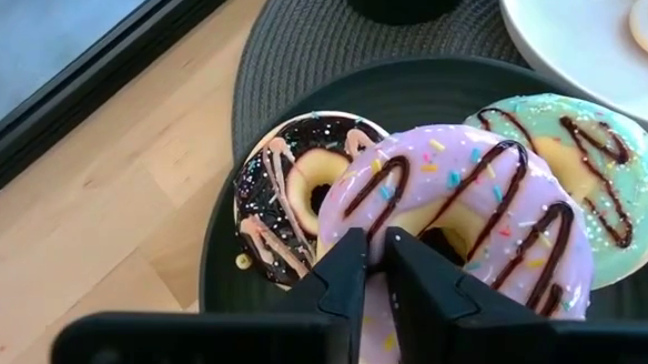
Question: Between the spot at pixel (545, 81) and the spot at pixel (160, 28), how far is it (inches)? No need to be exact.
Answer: The distance is about 9 inches.

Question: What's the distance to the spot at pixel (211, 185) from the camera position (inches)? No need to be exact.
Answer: 8 inches, roughly.

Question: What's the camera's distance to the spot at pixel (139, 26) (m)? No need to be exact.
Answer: Roughly 0.24 meters.

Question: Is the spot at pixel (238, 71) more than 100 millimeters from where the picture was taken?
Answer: yes

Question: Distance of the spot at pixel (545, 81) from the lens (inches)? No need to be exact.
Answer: I'd estimate 6 inches.

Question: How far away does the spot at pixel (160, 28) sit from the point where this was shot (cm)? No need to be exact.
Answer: Its depth is about 24 centimeters.

